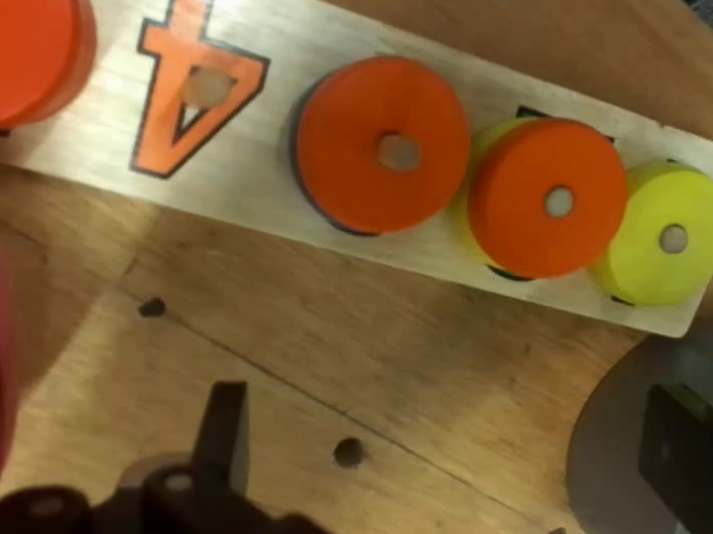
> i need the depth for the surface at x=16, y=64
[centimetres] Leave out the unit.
11.7
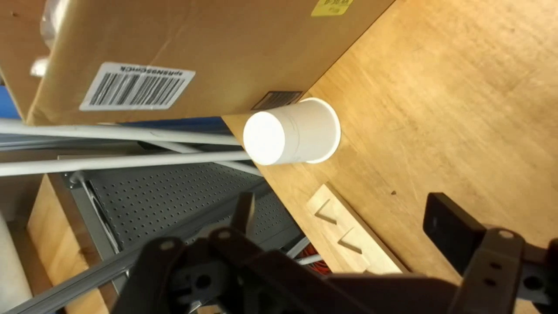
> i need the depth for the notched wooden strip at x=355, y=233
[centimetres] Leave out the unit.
41.7
